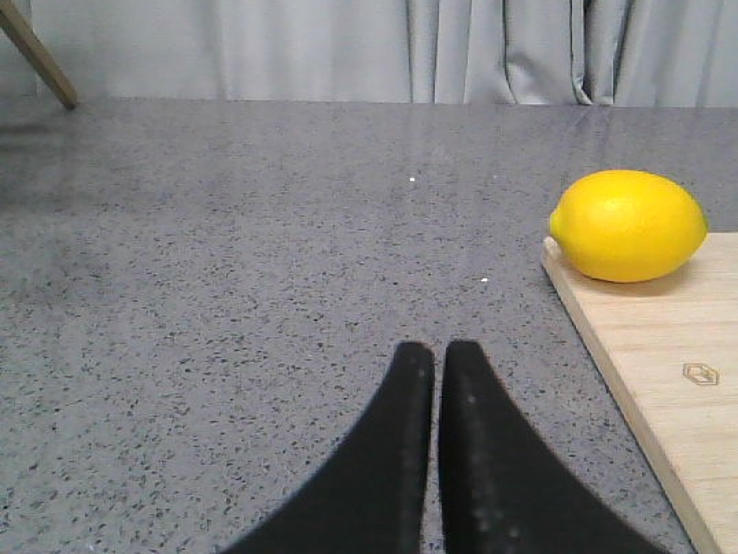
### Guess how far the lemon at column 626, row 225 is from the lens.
36.2 centimetres.

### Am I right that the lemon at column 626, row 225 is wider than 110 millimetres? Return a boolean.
False

